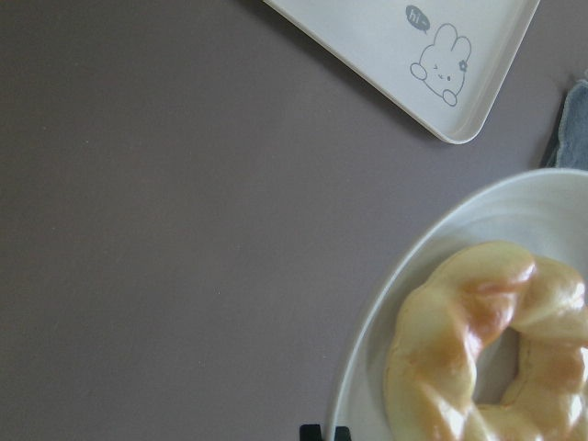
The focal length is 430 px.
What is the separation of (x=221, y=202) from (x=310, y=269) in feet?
0.304

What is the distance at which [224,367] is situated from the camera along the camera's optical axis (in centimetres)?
33.2

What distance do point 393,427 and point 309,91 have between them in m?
0.255

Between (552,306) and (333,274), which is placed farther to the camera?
(333,274)

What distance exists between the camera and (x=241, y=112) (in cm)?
31.9

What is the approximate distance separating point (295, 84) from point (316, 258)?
5.52 inches

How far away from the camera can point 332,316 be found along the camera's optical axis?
36.7 cm

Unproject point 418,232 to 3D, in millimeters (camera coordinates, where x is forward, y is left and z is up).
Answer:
(395, -114, -9)

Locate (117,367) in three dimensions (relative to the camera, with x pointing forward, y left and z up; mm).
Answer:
(301, 125, -102)

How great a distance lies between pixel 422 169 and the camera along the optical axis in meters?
0.390

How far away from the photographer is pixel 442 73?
386mm

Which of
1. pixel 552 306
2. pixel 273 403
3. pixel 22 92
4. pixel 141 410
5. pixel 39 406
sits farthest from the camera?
pixel 273 403

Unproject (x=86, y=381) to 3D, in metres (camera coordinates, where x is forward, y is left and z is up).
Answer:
(0.294, 0.143, -0.109)

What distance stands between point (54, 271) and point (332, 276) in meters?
0.207

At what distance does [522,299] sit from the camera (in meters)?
0.169

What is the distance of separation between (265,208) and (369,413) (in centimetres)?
19.6

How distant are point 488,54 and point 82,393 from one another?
446mm

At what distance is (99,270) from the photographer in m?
0.291

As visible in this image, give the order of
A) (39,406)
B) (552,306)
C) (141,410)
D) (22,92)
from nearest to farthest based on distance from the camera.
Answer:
(552,306) → (22,92) → (39,406) → (141,410)

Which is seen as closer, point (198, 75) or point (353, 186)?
point (198, 75)

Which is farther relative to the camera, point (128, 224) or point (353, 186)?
point (353, 186)

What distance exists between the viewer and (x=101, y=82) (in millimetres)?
280

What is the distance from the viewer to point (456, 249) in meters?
0.179
